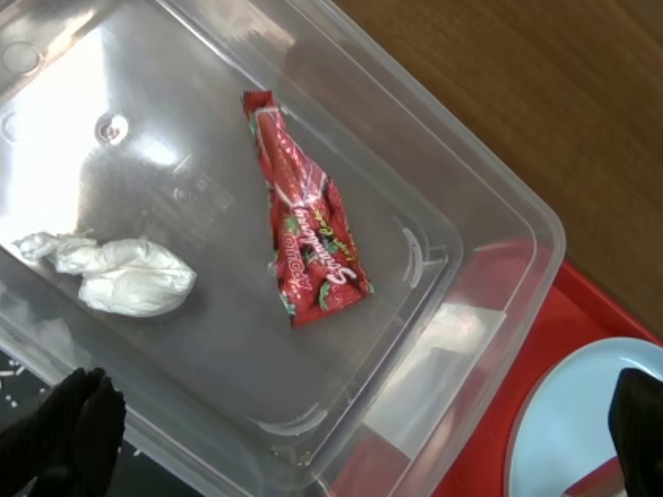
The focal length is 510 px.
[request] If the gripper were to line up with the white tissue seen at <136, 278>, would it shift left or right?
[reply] That's left.
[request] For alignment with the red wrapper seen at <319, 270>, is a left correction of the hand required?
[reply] yes
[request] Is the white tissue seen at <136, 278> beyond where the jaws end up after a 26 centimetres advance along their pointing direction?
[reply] no
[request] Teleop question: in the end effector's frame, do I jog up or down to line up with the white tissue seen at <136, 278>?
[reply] It's down.
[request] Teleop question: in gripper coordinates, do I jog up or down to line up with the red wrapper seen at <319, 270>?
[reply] It's down.
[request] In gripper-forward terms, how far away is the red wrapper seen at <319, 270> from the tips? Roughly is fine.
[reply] Something like 18 centimetres.
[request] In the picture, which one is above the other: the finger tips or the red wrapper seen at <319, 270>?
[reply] In the picture, the red wrapper seen at <319, 270> is above the finger tips.
